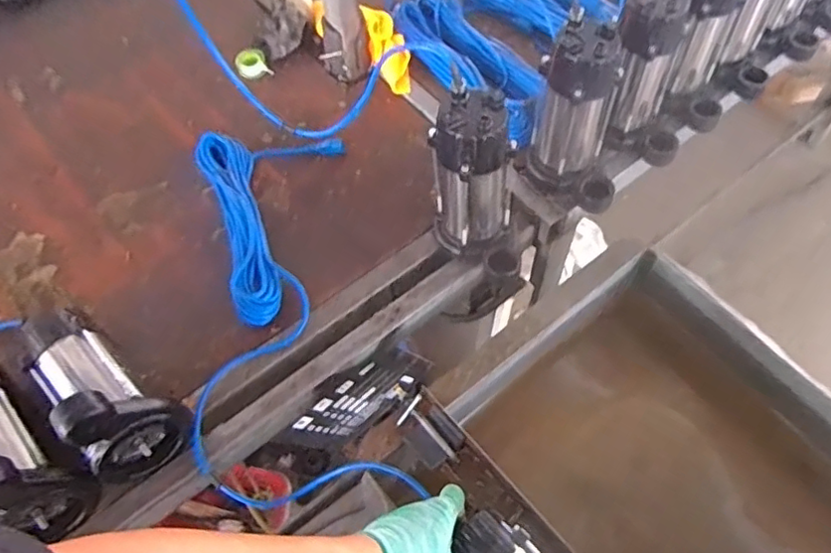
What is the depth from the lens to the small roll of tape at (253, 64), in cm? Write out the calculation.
Opposite edges: (244, 48), (258, 79)
Real span parallel to the image plane ≈ 6.1 cm
Span in pixels = √((258 − 244)² + (79 − 48)²) = 34 px
Focal length ≈ 580 px
Distance = focal length × real span ÷ span in pixels = 580 × 6.1 ÷ 34 = 104.1 cm
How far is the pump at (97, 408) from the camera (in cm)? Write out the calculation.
Opposite edges: (22, 328), (178, 456)
Real span parallel to the image plane ≈ 24.5 cm
Span in pixels = √((178 − 22)² + (456 − 328)²) = 202 px
Distance = focal length × real span ÷ span in pixels = 580 × 24.5 ÷ 202 = 70.3 cm
